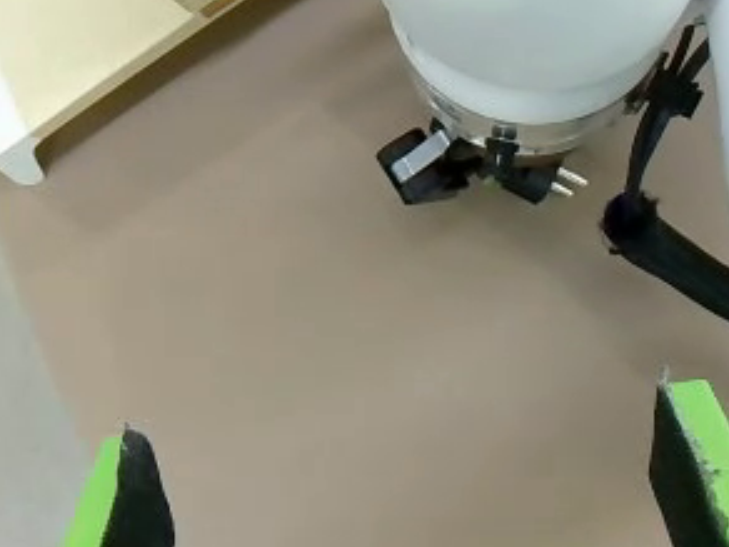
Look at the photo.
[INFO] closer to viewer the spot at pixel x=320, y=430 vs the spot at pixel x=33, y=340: The spot at pixel x=320, y=430.
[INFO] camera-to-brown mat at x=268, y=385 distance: 522 millimeters.
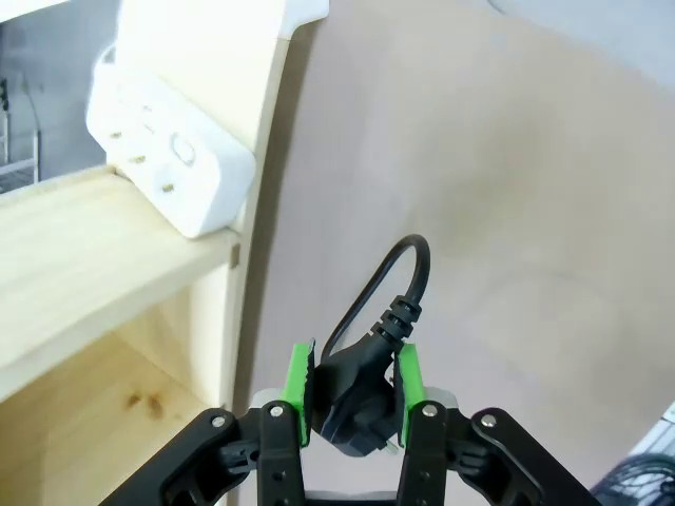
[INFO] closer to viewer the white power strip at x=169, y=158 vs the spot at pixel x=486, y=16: The spot at pixel x=486, y=16.
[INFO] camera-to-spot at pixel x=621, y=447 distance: 262 millimeters.
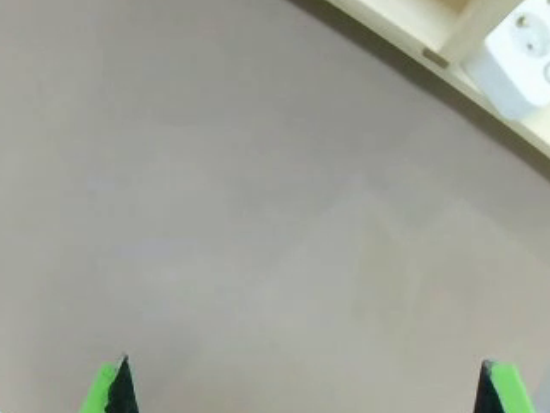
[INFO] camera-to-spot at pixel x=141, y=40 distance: 482 millimeters.
